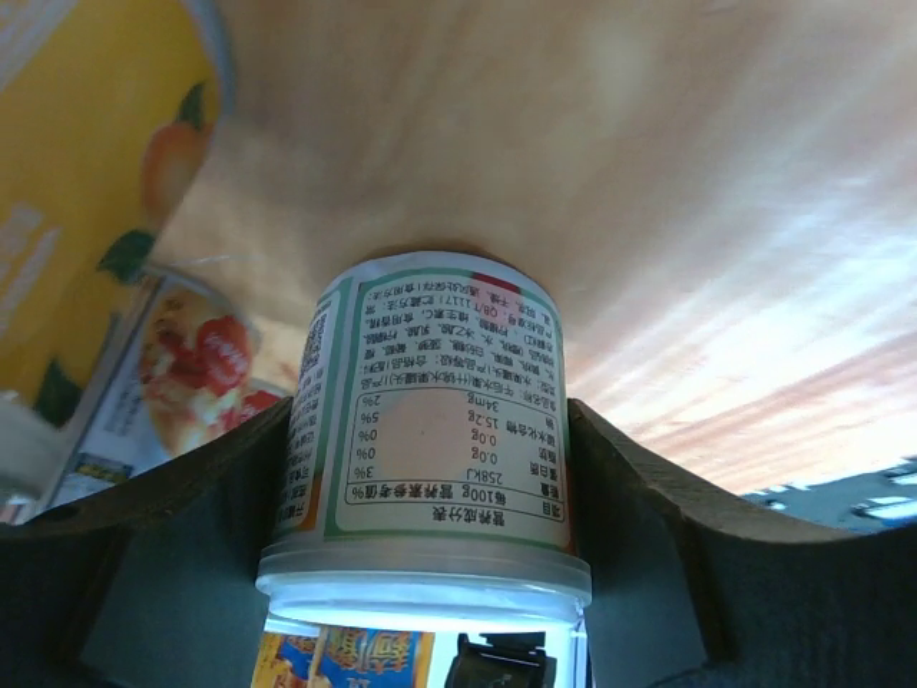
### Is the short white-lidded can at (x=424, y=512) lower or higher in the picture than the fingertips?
lower

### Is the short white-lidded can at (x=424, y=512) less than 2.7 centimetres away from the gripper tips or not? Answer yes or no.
no

